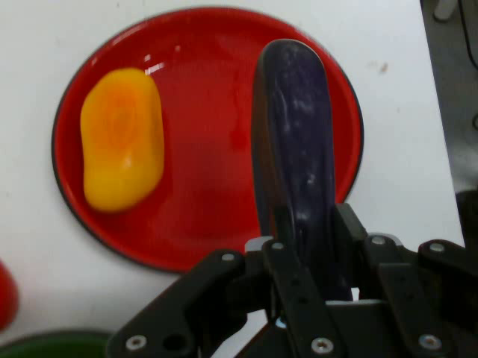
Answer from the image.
dark purple eggplant (x, y): 295,141
tomato (x, y): 7,294
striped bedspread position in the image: not in the image
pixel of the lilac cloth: no lilac cloth in this image
yellow-orange mango in frame: Y
red plate pixel: 209,202
